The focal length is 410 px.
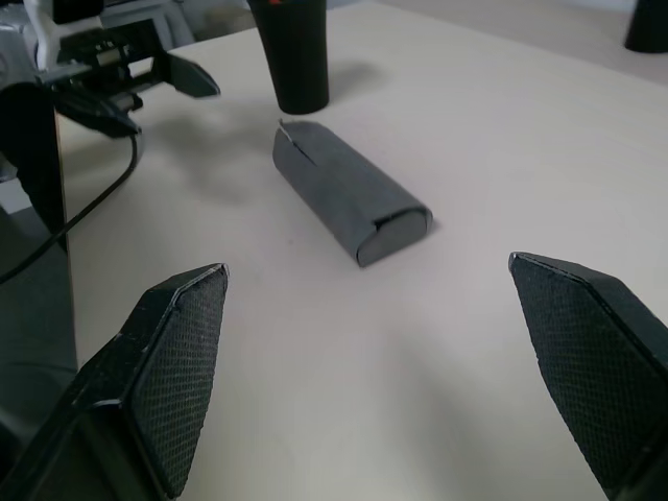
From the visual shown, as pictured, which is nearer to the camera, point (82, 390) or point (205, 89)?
point (82, 390)

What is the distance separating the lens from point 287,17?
37.5cm

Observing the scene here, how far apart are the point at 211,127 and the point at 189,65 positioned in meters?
0.11

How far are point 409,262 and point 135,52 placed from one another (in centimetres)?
28.3

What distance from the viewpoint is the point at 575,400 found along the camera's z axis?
0.07 meters

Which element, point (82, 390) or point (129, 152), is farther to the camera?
point (129, 152)

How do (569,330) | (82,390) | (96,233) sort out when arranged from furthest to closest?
(96,233), (569,330), (82,390)

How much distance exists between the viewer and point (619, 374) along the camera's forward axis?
0.06 m

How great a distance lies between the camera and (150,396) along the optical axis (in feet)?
0.20

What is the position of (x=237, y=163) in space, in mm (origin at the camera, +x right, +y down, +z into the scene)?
(-90, -84, 394)

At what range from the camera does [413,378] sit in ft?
0.69

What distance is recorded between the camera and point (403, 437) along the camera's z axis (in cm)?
18.9

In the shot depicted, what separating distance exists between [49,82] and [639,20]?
0.61 meters

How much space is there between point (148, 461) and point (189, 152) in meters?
0.40

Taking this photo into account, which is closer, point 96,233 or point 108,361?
point 108,361

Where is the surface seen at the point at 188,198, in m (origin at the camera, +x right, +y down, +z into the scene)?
(-0.126, -0.046, 0.361)

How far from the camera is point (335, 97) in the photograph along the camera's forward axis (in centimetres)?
47.5

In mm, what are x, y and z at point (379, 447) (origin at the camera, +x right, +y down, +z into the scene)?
(22, 90, 188)

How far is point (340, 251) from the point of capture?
0.29 meters

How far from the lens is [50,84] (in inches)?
12.18

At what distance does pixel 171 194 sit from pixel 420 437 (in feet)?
0.95

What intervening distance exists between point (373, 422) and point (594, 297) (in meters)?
0.15

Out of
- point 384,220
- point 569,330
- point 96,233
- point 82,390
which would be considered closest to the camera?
point 82,390
